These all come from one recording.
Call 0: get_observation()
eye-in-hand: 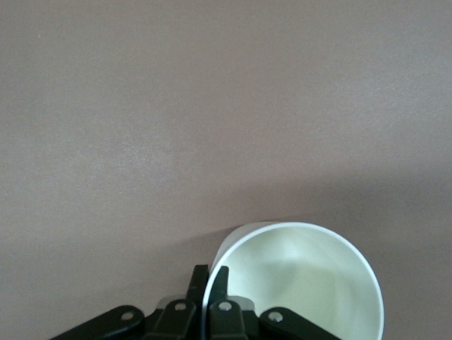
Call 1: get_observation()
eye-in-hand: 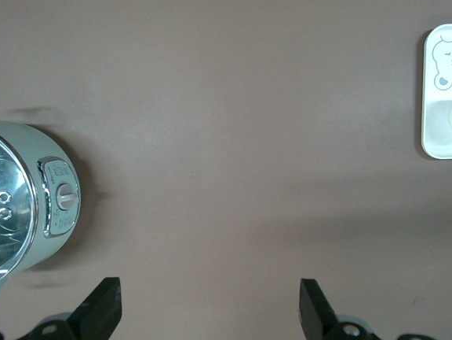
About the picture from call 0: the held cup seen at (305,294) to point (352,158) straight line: 0.095 m
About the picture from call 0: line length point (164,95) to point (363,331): 0.182 m
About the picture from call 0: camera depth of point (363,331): 0.148 m
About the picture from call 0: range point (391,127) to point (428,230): 0.075 m
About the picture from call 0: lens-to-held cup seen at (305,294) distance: 0.188 m
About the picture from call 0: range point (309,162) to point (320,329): 0.122 m
